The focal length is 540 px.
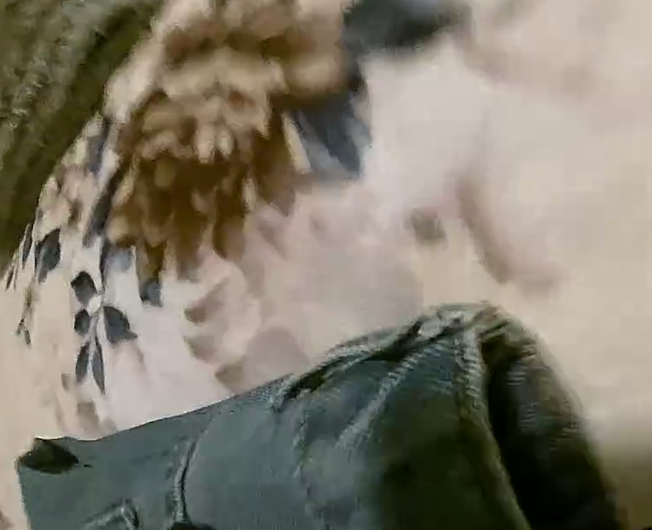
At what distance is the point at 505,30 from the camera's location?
12.7 centimetres

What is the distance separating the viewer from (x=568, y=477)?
0.091 meters

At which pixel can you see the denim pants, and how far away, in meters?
(390, 527), 0.093 meters

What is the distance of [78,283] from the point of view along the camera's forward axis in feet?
0.825

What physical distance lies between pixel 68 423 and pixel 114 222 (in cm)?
10.2

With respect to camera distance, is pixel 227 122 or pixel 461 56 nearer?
pixel 461 56

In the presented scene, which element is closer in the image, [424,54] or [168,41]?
[424,54]

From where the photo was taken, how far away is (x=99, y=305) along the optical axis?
23.3cm

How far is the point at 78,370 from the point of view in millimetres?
242

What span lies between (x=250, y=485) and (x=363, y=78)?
0.113 meters

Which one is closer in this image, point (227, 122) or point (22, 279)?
point (227, 122)

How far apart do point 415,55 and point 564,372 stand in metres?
0.094

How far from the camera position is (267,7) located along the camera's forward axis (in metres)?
0.191

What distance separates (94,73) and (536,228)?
257 millimetres

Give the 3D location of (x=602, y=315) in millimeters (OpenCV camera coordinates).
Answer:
(57, 9, 102)

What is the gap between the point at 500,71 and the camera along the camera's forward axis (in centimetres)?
12.6

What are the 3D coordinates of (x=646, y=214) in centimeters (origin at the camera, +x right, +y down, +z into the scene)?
(6.5, -1.3, 9.9)

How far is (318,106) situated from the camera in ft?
0.533
